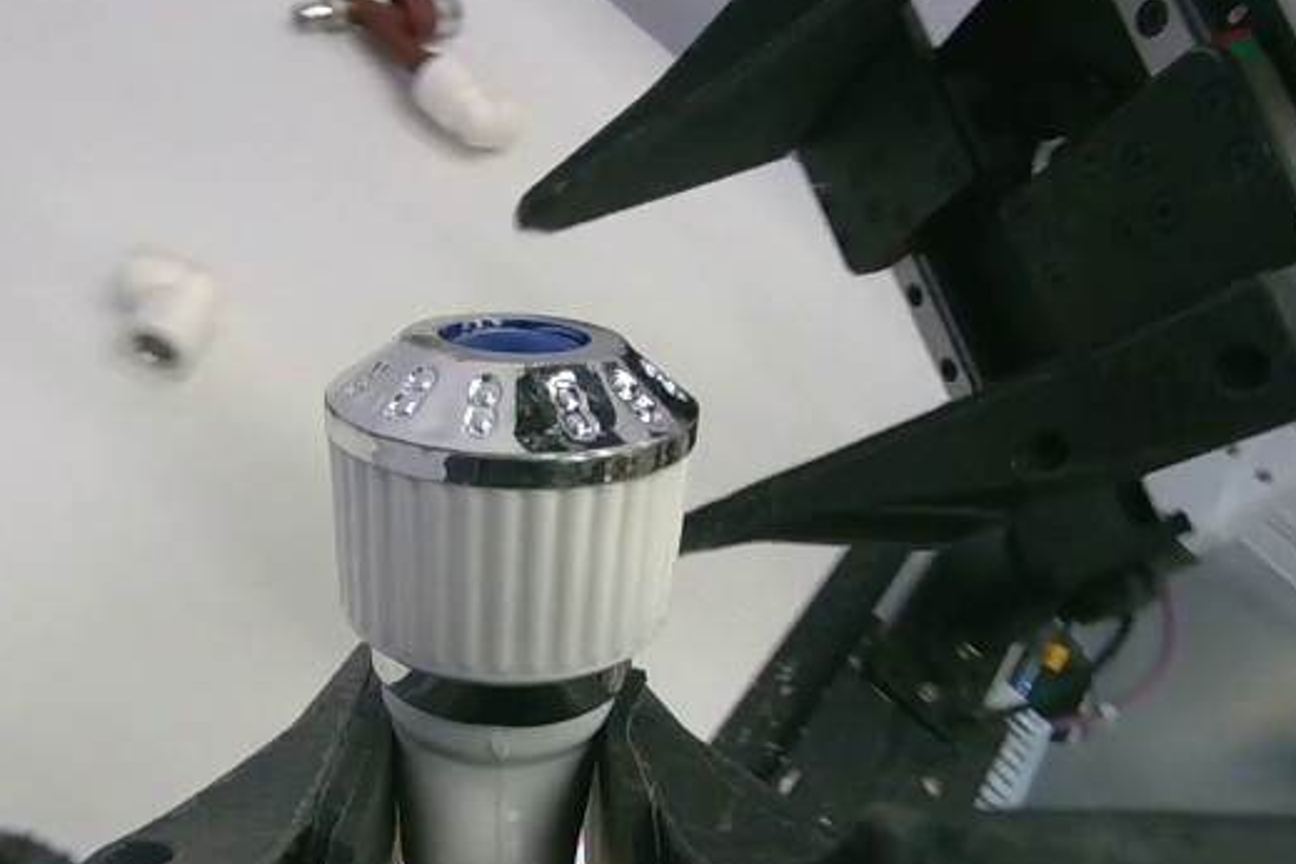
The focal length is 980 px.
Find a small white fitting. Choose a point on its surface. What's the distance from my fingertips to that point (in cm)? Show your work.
Where the fingertips would meet: pixel (492, 667), depth ≈ 14.9 cm
Small white fitting: pixel (166, 290), depth ≈ 47.9 cm
Forward = object depth − fingertip depth = 47.9 − 14.9 = 33.0 cm
Right of the fingertips ≈ -16.8 cm
Down from the fingertips ≈ -14.4 cm
Distance = √(forward² + right² + down²) = √(33.0² + (-16.8)² + (-14.4)²) = 39.7 cm
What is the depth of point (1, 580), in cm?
42.5
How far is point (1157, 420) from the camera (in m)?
0.161
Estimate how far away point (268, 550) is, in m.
0.472
